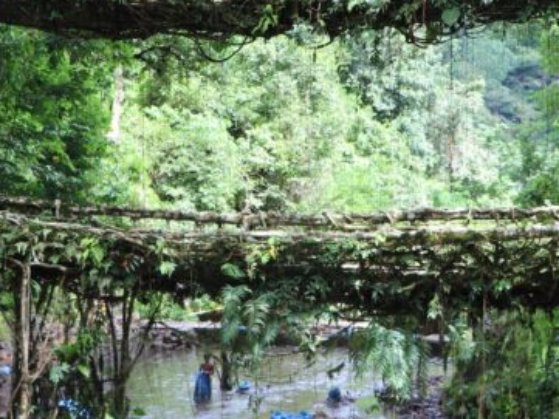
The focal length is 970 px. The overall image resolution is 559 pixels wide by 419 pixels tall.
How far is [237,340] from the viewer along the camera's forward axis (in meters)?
7.52

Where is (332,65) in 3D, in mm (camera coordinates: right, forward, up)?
(1471, 26834, 4029)

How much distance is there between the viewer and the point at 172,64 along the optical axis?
42.7ft

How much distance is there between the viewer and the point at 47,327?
8.44 metres

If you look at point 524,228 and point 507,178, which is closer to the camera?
point 524,228

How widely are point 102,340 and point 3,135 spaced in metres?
4.22

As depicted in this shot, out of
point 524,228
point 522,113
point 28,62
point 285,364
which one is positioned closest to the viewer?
point 524,228

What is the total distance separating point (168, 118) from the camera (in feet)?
77.7

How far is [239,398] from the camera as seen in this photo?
16.7 metres

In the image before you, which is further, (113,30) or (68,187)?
(68,187)

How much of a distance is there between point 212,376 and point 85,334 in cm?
891

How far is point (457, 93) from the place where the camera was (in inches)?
1206

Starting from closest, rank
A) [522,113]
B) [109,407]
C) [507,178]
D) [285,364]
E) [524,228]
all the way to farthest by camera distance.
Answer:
[524,228] < [109,407] < [285,364] < [507,178] < [522,113]

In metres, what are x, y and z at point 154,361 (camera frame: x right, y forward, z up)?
(-2.37, 18.45, -2.86)

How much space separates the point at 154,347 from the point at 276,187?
6.40m

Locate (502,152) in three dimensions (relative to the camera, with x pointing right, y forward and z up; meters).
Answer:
(7.15, 30.94, 1.84)

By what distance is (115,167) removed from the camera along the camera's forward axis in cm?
1505

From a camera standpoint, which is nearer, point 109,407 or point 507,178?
point 109,407

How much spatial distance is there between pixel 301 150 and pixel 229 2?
54.9 ft

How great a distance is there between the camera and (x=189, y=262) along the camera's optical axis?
7714mm

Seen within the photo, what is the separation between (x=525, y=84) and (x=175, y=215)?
3887 centimetres

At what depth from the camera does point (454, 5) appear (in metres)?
7.47

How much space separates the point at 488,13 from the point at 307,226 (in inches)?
87.0
